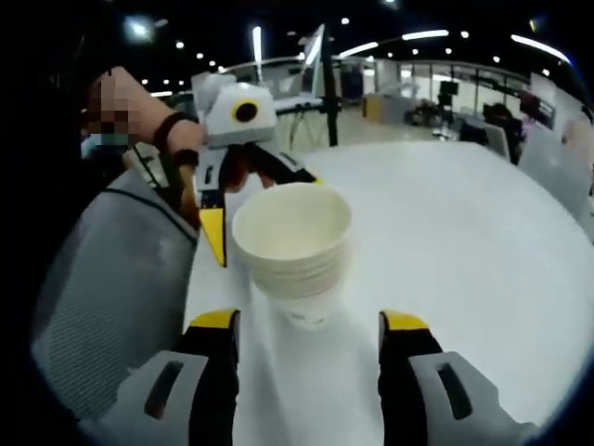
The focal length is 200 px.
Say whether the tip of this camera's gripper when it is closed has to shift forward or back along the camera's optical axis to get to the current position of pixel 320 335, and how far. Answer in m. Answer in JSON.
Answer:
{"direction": "forward", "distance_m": 0.034}

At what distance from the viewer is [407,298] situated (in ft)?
0.584

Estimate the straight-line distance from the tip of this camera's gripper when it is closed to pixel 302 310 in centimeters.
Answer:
1.6

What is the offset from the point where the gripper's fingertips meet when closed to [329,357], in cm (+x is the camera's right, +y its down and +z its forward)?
(0.9, 5.8, 1.6)

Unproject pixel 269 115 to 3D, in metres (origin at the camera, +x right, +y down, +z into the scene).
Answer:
(-0.039, -0.115, 0.179)

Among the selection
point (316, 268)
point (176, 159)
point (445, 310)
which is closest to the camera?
point (316, 268)

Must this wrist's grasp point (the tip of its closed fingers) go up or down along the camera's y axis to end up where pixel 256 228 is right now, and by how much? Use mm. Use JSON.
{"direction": "up", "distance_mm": 54}

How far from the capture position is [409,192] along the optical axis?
337 millimetres

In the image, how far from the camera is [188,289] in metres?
0.212

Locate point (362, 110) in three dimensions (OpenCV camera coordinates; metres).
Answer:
(1.520, -3.201, 4.594)

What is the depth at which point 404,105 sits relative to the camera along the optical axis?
3841 millimetres

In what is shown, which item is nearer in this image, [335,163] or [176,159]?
[176,159]

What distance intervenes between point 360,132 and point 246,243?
414.3 centimetres

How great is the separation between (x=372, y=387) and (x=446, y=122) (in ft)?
18.050

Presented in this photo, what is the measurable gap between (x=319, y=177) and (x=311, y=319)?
1.035ft

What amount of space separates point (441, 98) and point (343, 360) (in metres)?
5.306

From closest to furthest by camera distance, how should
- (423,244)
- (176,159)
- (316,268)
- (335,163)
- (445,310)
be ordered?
(316,268) < (445,310) < (176,159) < (423,244) < (335,163)

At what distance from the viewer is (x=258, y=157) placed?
210 millimetres

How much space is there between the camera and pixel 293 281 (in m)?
0.103

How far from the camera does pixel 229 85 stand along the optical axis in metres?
0.149

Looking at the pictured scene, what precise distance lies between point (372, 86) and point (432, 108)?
1690 millimetres

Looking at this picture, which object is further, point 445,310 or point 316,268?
point 445,310

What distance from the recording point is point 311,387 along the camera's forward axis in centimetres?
12.3

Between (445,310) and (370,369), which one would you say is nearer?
(370,369)

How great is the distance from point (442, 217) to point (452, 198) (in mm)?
89

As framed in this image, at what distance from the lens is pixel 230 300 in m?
0.199

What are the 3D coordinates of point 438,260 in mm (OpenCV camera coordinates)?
(167, 43, 209)
